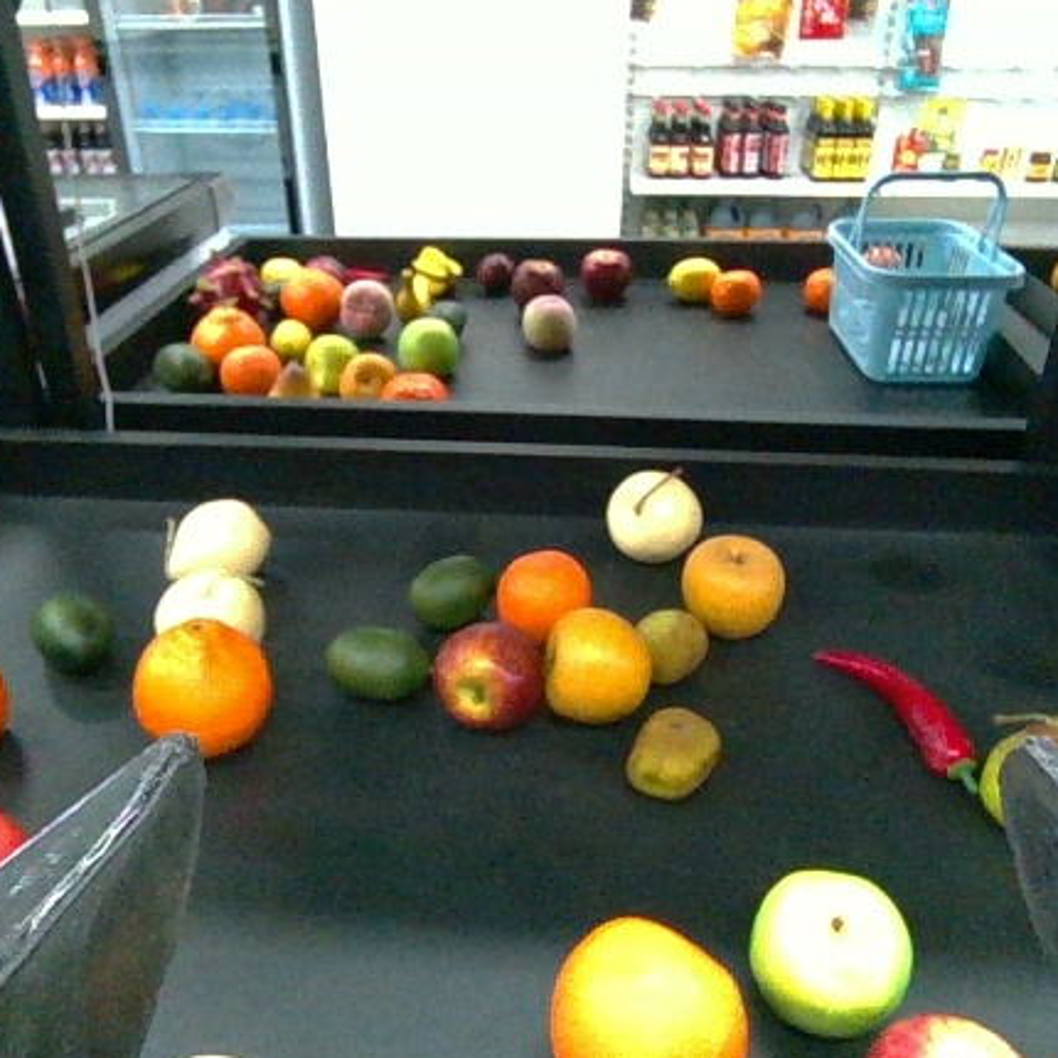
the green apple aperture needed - 8.5 centimeters.
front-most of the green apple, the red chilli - The green apple.
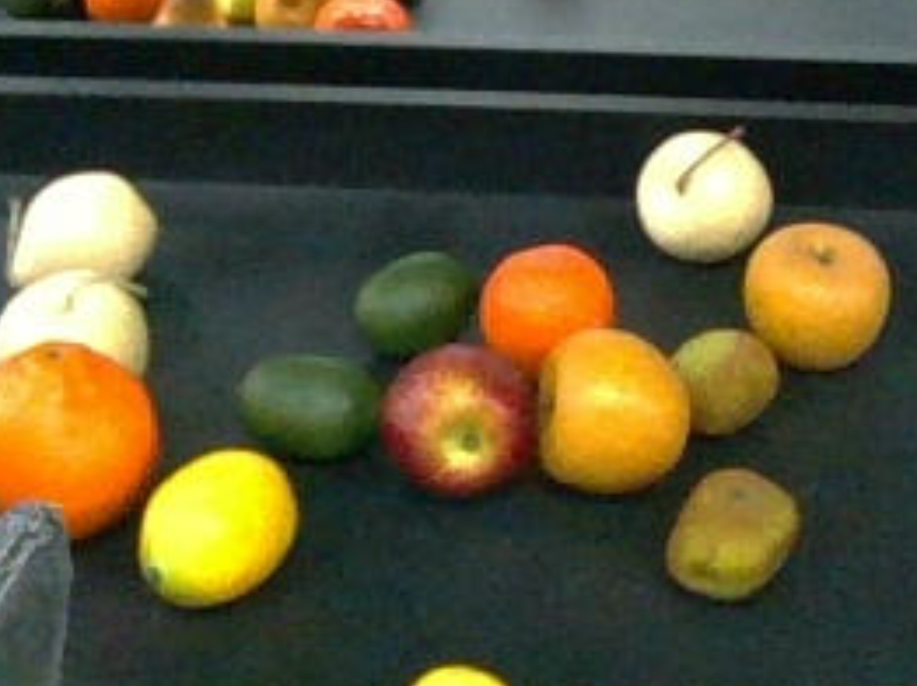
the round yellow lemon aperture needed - 7.8 centimeters.
